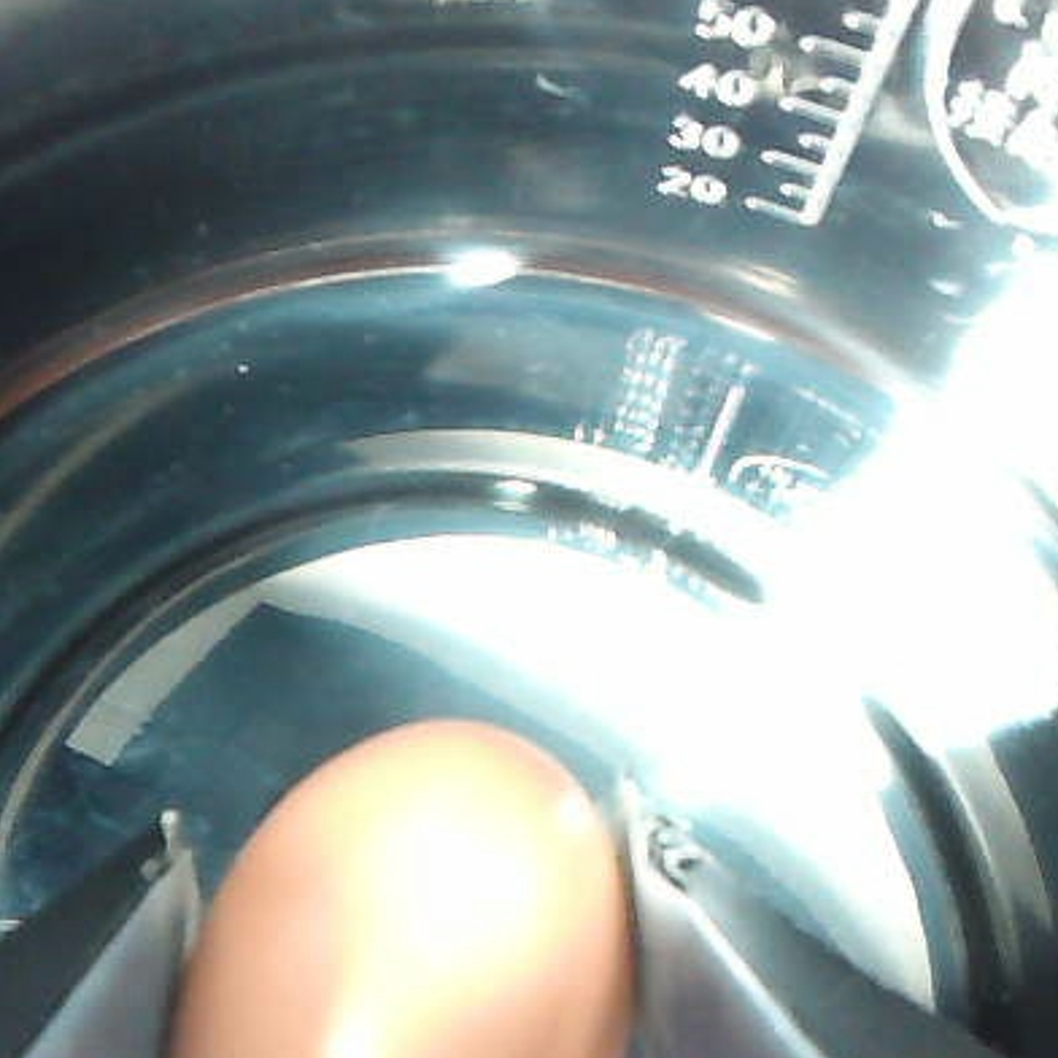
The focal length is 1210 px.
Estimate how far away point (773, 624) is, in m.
0.173
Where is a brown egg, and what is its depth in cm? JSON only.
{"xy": [406, 981], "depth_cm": 10.0}
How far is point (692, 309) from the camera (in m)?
0.139
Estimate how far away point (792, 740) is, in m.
0.171
